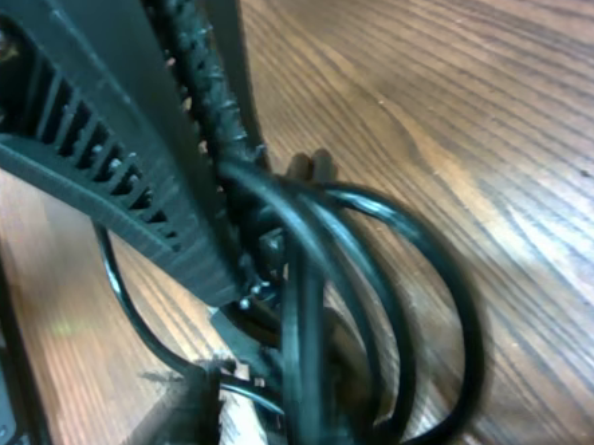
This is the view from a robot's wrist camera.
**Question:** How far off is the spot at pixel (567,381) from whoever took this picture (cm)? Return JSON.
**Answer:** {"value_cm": 19.0}

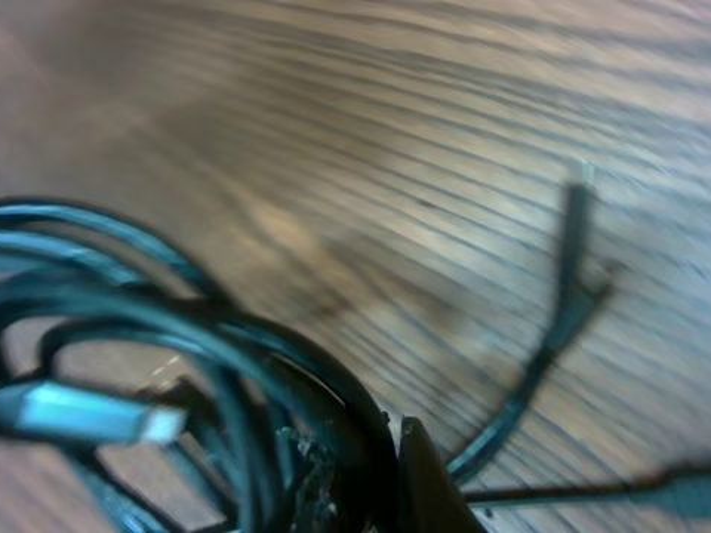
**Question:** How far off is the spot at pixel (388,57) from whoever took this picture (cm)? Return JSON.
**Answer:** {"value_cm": 18.9}

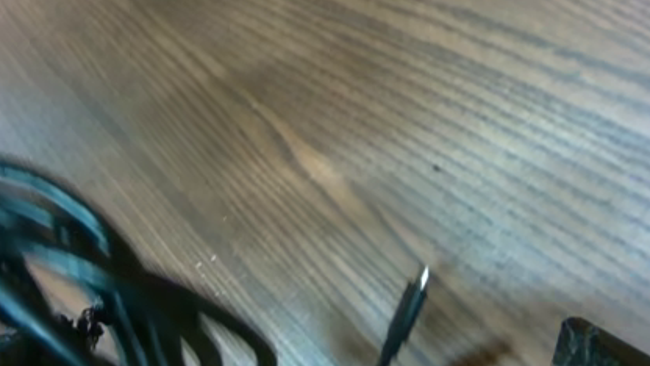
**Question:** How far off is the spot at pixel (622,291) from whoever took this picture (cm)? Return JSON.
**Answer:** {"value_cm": 20.5}

